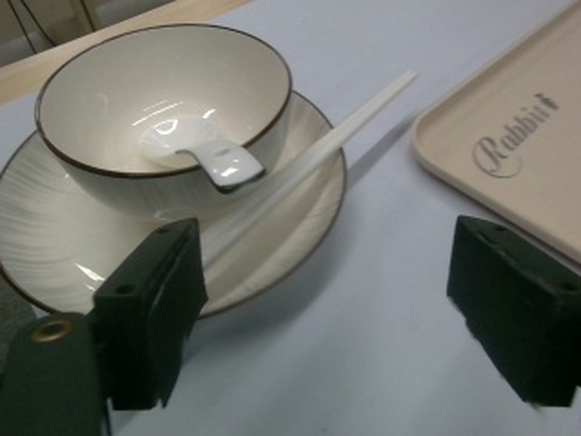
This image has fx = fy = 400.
Assess if the spot at 463,260 is at a larger distance from the camera than the spot at 282,189.
Answer:
no
Assess if the spot at 413,222 is at a larger distance from the camera than the spot at 77,329.
Answer:
yes
how far the spot at 77,329 from the spot at 413,222
Answer:
about 19.1cm
How far do you reckon the spot at 282,189 is from the spot at 111,213?
Answer:
about 10.0cm
What distance is the spot at 191,69 from the camera at?
Answer:
about 22.0cm
